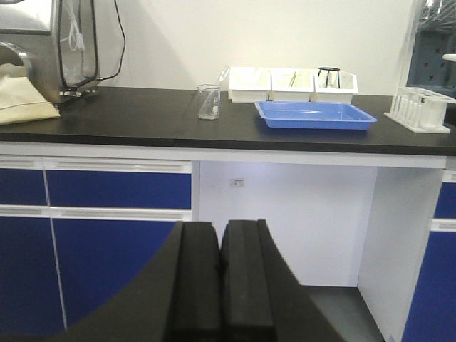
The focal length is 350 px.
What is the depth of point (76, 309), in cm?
107.5
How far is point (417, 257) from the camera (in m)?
1.03
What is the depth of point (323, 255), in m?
1.42
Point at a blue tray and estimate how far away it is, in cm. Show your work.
Pixel: (292, 119)
Edges: (259, 114), (372, 117)
Size in pixels = √((372 − 259)² + (117 − 114)²) = 113 px
True size ≈ 32.5 cm
Distance from the camera = focal length × true size ÷ size in pixels = 350 × 32.5 ÷ 113 = 100.7 cm
